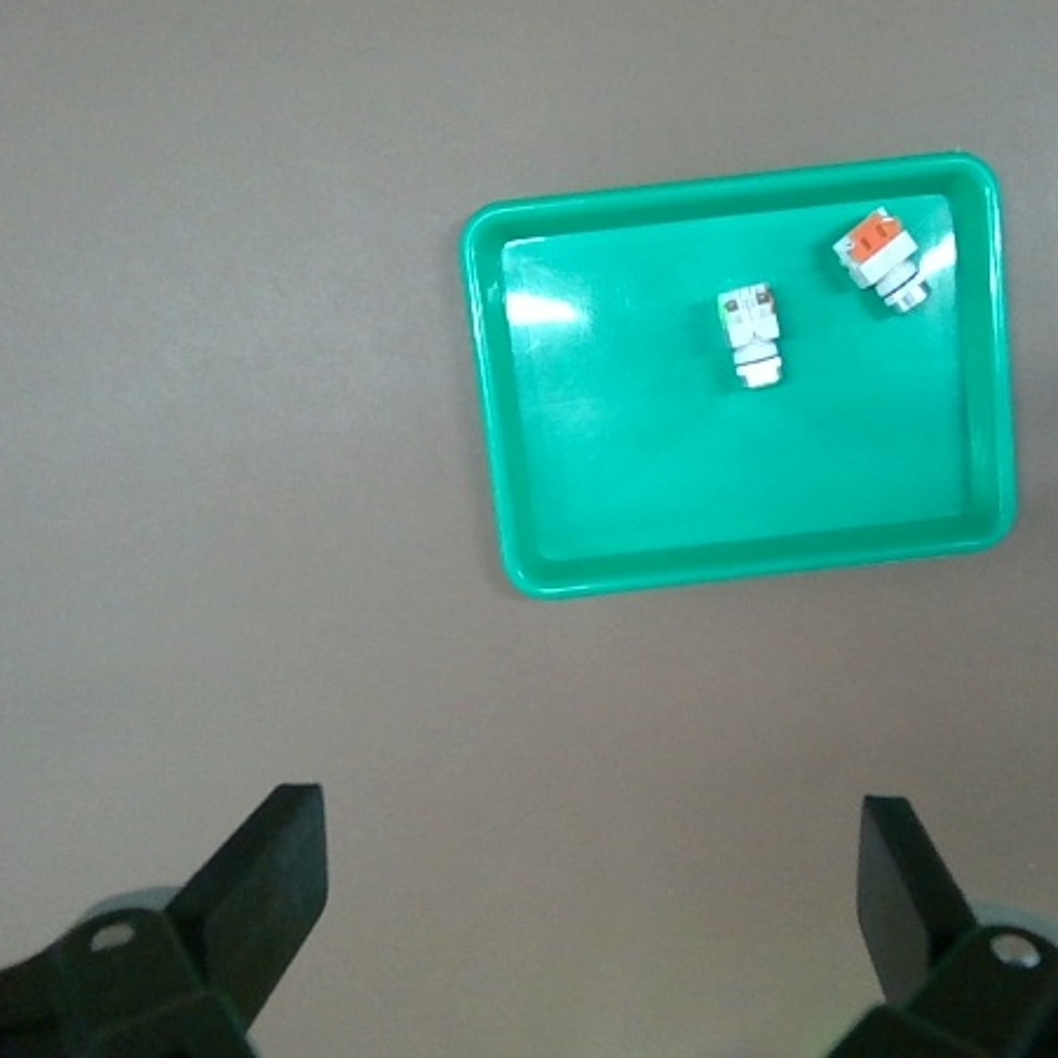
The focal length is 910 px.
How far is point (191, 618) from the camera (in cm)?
61.7
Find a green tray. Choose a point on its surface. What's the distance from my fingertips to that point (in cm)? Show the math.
Where the fingertips would meet: at (593, 848), depth ~ 16.4 cm
Green tray: at (529, 557), depth ~ 60.4 cm
Forward = object depth - fingertip depth = 60.4 - 16.4 = 44.0 cm
Right of the fingertips ~ -7.0 cm
Down from the fingertips ~ -2.8 cm
Straight-line distance = sqrt(forward**2 + right**2 + down**2) = sqrt(44.0**2 + (-7.0)**2 + (-2.8)**2) = 44.6 cm
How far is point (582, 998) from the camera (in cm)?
66.9
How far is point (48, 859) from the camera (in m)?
0.642
